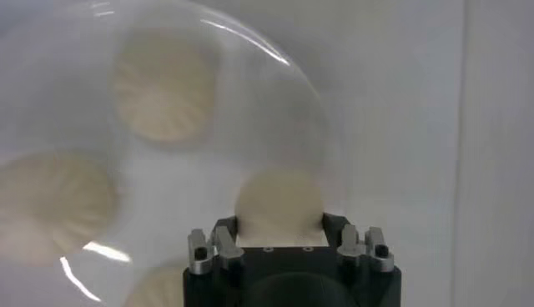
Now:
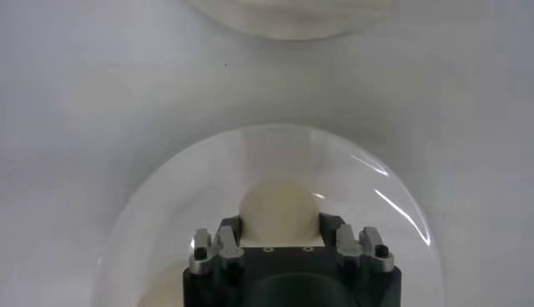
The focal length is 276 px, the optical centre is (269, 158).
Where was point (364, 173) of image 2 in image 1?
[273, 68]
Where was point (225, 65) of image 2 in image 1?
out of view
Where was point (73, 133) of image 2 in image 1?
out of view
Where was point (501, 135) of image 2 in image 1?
[408, 62]
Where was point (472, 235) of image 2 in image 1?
[377, 154]
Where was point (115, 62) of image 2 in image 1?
out of view
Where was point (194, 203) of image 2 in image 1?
[72, 74]
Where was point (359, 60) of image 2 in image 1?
out of view
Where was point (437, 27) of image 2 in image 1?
out of view
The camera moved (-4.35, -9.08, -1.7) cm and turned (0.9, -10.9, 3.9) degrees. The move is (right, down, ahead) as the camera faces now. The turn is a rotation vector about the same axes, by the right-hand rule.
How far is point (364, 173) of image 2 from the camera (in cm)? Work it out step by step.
Match in image 1: (273, 68)
Lens distortion: small
Without the rotation = (273, 68) rotated by (-0.9, 10.9, -3.9) degrees = (320, 69)
Disparity in y = 69 - 173 = -104 px
Pixels from centre = 69 - 158 = -89 px
Depth = (focal length * move down - pixels from centre * move ahead) / disparity = (276 * (-9.08) - (-89) * (-1.7)) / (-104) = (-2506.08 - 151.3) / (-104) = -2657.38 / (-104) = 25.6 cm
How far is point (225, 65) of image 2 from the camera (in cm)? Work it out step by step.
Match in image 1: out of view, so can't triangulate
Depth by eye ≈ 26.4 cm
